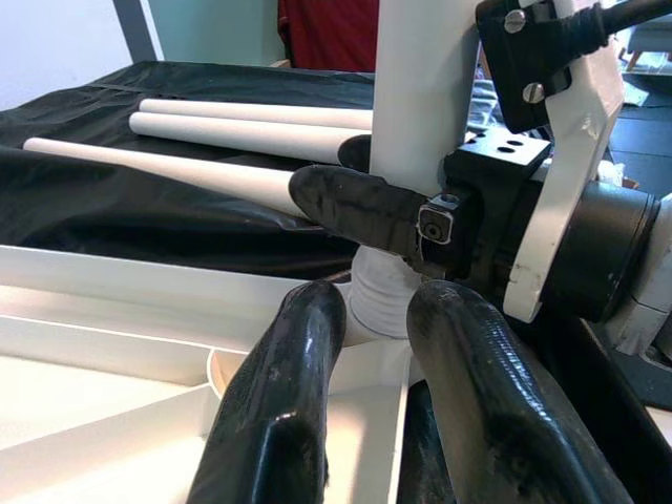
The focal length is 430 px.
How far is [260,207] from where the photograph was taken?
1.019 ft

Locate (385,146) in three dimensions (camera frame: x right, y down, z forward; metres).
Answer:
(0.017, -0.040, 0.161)

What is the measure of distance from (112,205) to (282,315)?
0.948ft

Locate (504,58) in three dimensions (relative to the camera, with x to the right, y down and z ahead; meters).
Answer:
(0.048, -0.056, 0.123)

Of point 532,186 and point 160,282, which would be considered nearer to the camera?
point 532,186

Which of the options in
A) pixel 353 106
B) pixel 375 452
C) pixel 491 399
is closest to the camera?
pixel 491 399

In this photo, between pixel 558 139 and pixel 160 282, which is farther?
pixel 160 282

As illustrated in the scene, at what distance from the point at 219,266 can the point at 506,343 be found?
9.87 inches

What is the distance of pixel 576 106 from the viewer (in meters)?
0.117

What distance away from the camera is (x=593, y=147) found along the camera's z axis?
0.388ft

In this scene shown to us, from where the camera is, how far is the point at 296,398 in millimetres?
62

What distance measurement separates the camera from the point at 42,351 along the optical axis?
0.728ft

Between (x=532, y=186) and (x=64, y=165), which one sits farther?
(x=64, y=165)

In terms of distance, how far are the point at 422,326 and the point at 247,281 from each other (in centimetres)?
15.8

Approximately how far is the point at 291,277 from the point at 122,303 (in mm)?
105

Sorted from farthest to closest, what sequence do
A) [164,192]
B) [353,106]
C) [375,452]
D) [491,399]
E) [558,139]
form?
[353,106]
[164,192]
[375,452]
[558,139]
[491,399]

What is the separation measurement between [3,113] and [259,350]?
0.681 metres

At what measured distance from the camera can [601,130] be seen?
0.381 feet

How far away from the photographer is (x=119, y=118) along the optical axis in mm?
538

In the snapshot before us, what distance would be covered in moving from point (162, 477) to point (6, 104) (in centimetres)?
66.1

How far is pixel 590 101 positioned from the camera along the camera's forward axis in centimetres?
11.4

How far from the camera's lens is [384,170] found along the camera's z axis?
16.6 centimetres

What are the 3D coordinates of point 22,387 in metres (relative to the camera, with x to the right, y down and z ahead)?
(-0.156, 0.067, 0.208)
